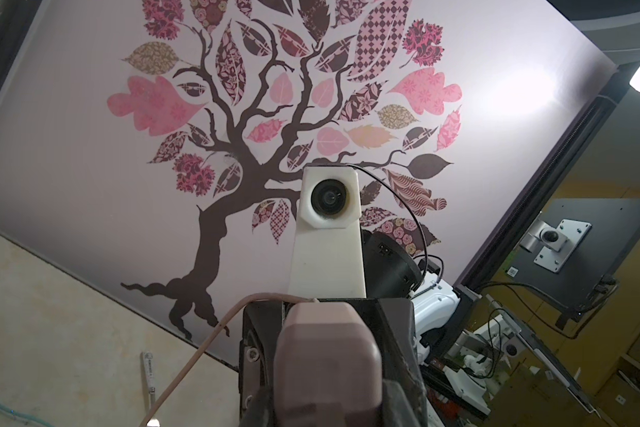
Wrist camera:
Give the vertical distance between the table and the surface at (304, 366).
413 mm
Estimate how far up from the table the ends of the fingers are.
401 mm
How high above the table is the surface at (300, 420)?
403 mm
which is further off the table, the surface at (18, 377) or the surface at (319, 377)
The surface at (319, 377)
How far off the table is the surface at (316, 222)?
422 mm
